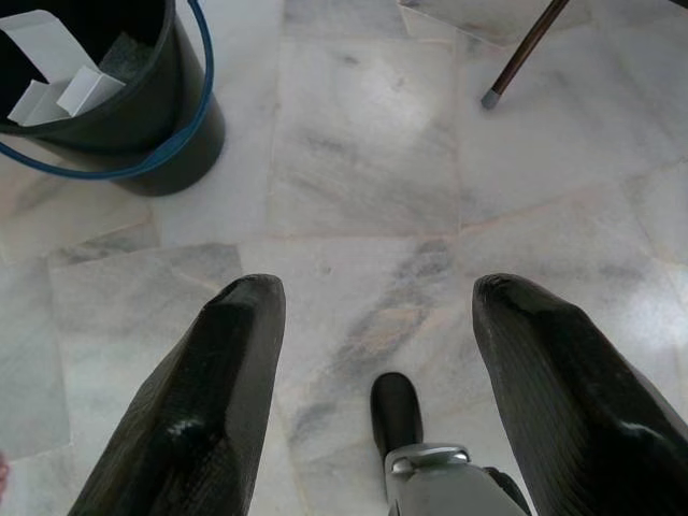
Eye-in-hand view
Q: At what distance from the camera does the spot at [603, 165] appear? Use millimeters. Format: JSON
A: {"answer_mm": 722}
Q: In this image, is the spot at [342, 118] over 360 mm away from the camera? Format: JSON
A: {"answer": true}
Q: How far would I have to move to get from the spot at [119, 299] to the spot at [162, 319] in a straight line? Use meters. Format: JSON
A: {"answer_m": 0.085}
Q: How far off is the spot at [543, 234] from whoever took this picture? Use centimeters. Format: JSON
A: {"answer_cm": 69.4}
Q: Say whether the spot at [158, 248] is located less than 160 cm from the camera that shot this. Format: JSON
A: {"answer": true}
